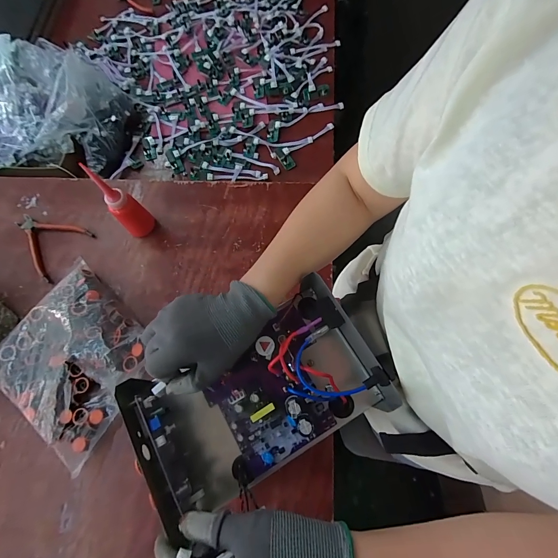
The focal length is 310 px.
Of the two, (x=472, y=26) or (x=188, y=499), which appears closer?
(x=472, y=26)

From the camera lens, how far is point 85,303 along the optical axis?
47.6 cm

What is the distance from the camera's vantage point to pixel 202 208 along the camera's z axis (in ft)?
1.844

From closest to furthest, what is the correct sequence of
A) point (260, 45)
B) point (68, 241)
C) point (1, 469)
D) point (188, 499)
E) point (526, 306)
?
point (526, 306)
point (188, 499)
point (1, 469)
point (68, 241)
point (260, 45)

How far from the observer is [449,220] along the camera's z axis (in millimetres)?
195

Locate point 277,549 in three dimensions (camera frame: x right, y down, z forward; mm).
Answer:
(-1, 195, 229)

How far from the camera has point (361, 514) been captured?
95.6cm

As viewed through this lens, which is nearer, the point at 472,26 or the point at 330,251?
the point at 472,26

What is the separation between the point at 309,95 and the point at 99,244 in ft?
1.870

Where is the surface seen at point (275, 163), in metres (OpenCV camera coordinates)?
(-0.009, -0.256, 0.682)

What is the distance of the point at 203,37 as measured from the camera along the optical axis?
78.9 centimetres

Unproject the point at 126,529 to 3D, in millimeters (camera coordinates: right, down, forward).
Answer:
(-206, 338, 426)

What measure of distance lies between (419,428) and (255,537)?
19.3cm

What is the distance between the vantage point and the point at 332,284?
0.504 meters

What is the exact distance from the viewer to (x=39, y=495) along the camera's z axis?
44.0 centimetres

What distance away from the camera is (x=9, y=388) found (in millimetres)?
458

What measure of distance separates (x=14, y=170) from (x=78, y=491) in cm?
64.6

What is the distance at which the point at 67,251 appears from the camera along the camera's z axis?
55.0 cm

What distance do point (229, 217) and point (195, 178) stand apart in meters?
0.194

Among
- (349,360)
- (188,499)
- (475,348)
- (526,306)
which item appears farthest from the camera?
(349,360)

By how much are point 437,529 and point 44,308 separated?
0.559m

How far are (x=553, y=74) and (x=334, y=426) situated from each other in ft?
1.049

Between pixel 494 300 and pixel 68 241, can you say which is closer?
pixel 494 300
